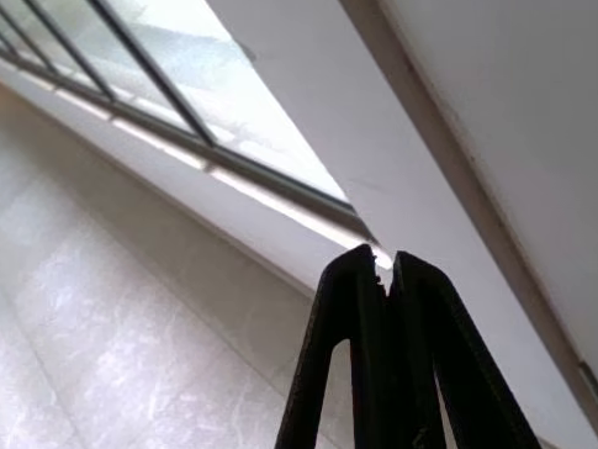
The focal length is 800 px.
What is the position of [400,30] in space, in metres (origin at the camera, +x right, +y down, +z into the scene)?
(0.112, -0.215, 0.901)

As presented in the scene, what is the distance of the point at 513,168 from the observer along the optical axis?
905 mm

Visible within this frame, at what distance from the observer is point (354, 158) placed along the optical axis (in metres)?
1.179

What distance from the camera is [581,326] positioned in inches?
41.89

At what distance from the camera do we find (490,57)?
78.9cm

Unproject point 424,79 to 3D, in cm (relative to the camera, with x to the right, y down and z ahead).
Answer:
(14.5, -16.7, 93.3)

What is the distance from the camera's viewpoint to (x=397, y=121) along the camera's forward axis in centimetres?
97.7

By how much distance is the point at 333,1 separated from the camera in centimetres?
89.9

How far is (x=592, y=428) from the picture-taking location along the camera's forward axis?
1224 mm

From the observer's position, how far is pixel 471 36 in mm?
790

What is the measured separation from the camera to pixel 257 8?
107.0 centimetres

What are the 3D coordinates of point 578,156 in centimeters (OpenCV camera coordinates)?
(27.3, -6.7, 78.0)
